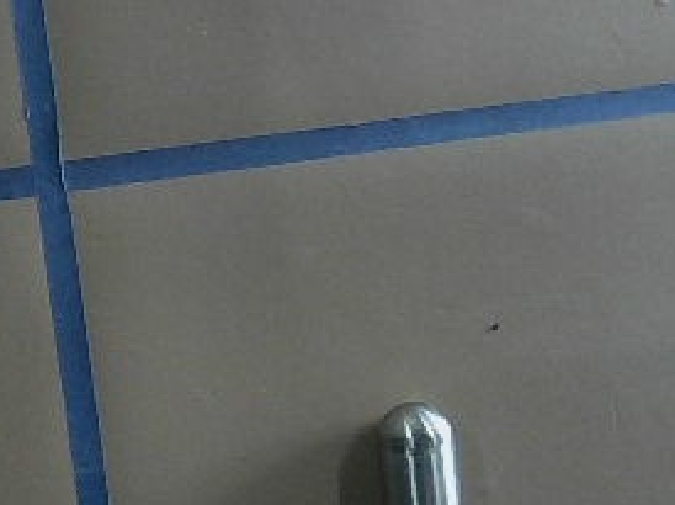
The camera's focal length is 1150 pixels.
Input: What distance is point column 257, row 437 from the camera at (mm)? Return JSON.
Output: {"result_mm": 365}
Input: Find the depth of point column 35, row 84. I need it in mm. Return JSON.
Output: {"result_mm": 344}
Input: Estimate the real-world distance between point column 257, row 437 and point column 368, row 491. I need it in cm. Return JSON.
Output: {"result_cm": 4.0}
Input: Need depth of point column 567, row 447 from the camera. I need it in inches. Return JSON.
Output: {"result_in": 15.3}
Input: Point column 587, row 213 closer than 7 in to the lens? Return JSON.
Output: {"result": false}
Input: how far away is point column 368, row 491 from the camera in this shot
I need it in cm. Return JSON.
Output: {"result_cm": 37.4}
